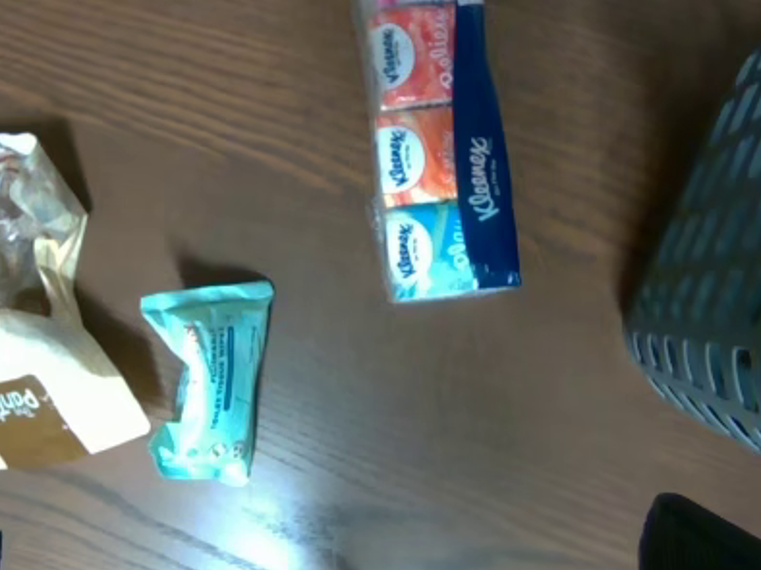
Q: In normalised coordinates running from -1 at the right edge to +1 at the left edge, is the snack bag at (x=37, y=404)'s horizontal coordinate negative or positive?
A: positive
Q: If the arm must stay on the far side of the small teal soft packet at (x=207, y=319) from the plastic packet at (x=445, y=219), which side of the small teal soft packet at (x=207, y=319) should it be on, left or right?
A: left
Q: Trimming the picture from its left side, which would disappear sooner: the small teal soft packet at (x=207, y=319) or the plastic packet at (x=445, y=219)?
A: the small teal soft packet
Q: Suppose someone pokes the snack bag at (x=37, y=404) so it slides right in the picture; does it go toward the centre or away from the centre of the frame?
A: toward the centre
